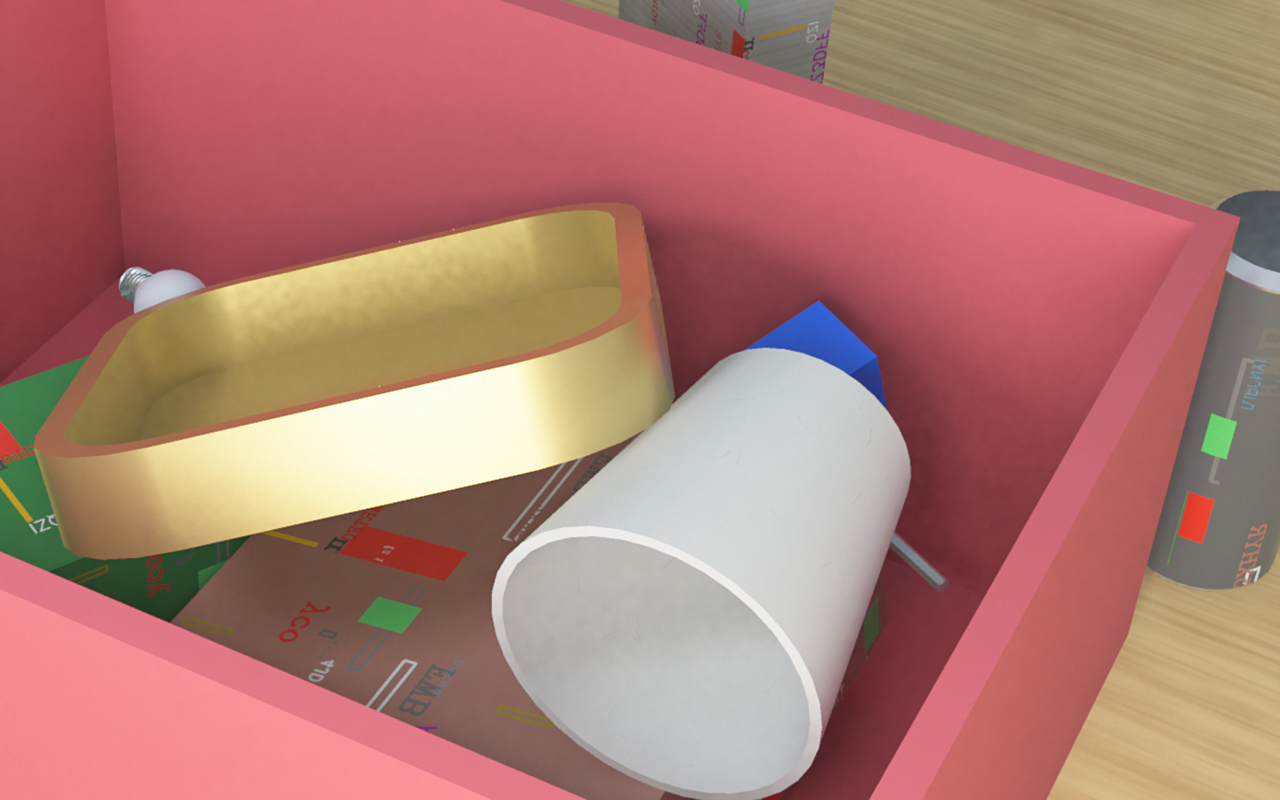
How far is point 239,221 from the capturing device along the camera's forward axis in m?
0.912

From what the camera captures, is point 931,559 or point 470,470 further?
point 931,559

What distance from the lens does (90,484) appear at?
0.644m

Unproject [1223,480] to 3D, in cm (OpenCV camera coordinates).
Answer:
(18.9, 2.6, 83.0)

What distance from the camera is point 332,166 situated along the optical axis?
0.876 m

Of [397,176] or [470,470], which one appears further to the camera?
[397,176]

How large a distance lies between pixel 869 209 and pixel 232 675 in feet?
0.955

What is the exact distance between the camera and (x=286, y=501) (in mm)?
641

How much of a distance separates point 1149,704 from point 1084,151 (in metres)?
0.317

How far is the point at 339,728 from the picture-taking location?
0.564 metres

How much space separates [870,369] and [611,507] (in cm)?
15.5

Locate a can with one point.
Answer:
(1231, 423)

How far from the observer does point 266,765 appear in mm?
581

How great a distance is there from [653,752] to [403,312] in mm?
199

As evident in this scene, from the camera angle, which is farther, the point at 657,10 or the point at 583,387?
the point at 657,10

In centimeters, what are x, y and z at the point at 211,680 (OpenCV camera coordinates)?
(-9.6, 6.3, 57.2)

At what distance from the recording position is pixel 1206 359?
2.650ft

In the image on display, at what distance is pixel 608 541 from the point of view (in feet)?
2.217
